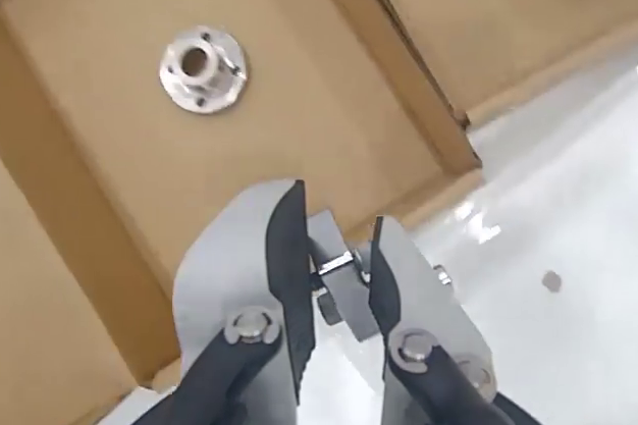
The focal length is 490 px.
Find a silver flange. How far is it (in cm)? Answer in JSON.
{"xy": [203, 67], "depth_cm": 31.4}
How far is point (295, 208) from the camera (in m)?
0.126
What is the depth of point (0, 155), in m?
0.264
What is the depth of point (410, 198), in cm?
29.3
